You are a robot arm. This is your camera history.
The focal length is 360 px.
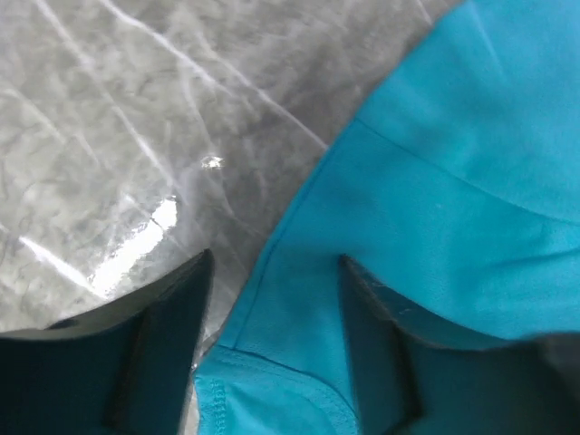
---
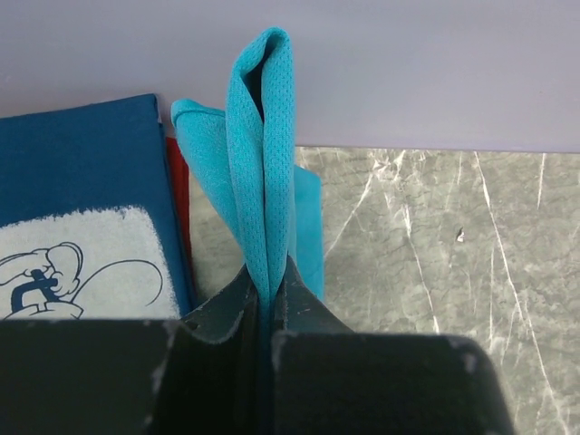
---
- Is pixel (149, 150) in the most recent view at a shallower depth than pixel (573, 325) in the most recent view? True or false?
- True
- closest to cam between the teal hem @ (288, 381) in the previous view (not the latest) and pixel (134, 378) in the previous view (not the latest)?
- Pixel (134, 378) in the previous view (not the latest)
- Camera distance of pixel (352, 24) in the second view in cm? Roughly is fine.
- 33cm
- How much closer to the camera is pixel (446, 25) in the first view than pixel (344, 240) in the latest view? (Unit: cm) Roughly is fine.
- 19cm
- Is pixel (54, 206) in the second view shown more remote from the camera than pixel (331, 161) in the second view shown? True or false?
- False
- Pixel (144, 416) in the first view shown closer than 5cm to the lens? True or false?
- False
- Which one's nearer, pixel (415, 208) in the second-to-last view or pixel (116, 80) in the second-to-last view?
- Pixel (116, 80) in the second-to-last view
